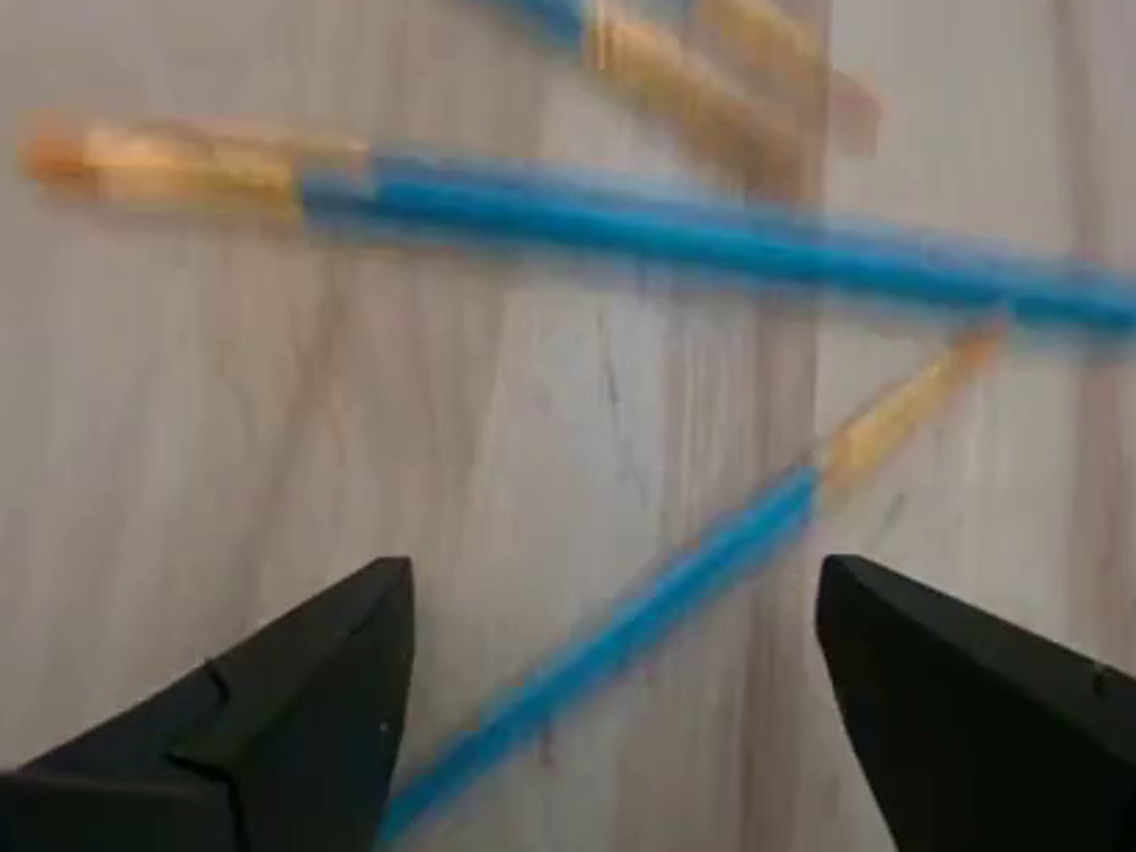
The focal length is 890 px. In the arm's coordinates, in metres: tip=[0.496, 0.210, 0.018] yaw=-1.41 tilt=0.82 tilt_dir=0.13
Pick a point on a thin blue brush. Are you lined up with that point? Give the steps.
Thin blue brush: at (607, 652)
Spot straight below the gripper: (606, 605)
Gap right in the image ≈ 0.000 m
Gap up in the image ≈ -0.006 m
Image right, in the arm's axes = (cos(yaw), sin(yaw)) = (cos(-1.41), sin(-1.41)) = (0.160, -0.987)
Image up, in the arm's axes = (-sin(yaw), cos(yaw)) = (0.987, 0.160)
Move = gap right × image right + gap up × image up = 0.000 × (0.160, -0.987) + (-0.006) × (0.987, 0.160) = (-0.006, -0.001) m
New position = tip + move = (0.496, 0.210) + (-0.006, -0.001) = (0.490, 0.209) m
Distance to move = √((-0.006)² + (-0.001)²) = 0.006 m
Lined up (within 0.02 m)? 0.006 < 0.02, so yes
